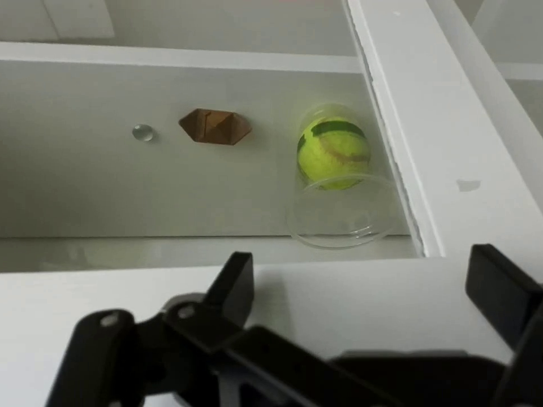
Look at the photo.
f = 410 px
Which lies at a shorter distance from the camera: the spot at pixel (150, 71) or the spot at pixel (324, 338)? the spot at pixel (324, 338)
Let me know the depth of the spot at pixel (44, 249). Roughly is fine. 517 millimeters
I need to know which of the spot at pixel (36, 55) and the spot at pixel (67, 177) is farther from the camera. the spot at pixel (67, 177)
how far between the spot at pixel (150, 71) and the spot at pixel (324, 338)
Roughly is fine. 292 millimeters
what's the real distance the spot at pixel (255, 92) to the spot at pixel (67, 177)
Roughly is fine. 225 millimeters
